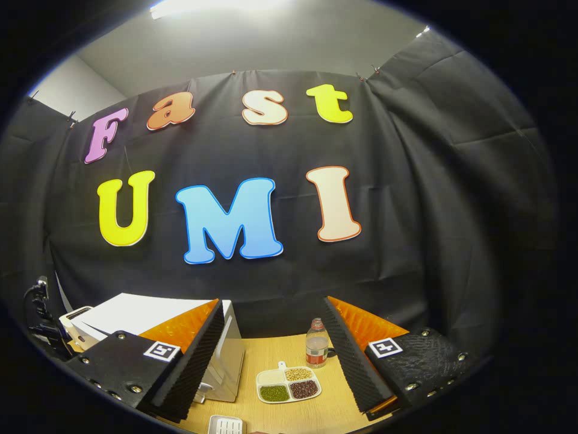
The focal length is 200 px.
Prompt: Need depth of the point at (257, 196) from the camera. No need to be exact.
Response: 64 cm

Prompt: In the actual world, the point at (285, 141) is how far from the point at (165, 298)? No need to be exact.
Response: 81 cm

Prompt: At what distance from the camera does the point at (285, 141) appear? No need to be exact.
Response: 67 cm

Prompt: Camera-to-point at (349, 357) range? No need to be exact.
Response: 7 cm

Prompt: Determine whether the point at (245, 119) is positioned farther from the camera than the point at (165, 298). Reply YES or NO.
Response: YES

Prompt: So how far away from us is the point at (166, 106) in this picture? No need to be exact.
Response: 58 cm

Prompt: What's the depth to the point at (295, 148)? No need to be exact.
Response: 68 cm

